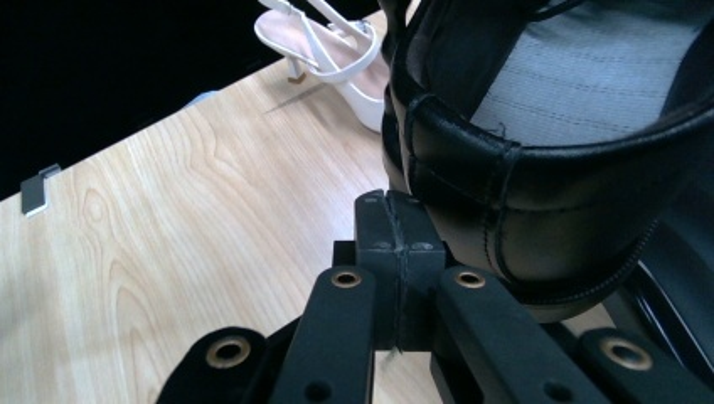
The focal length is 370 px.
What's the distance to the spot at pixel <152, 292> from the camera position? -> Its depth is about 11.2 inches.
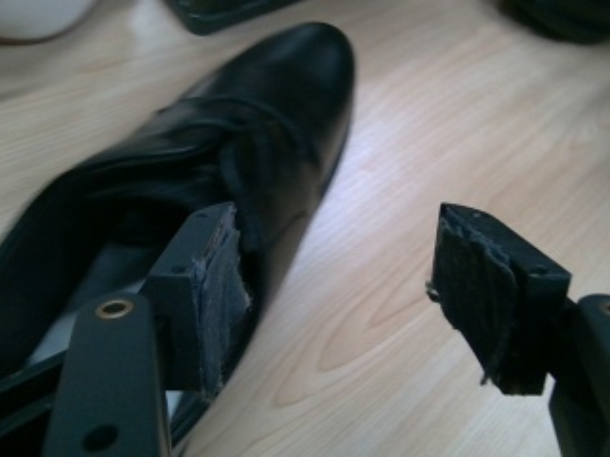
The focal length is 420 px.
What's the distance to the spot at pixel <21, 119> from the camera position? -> Its depth is about 8.8 inches.
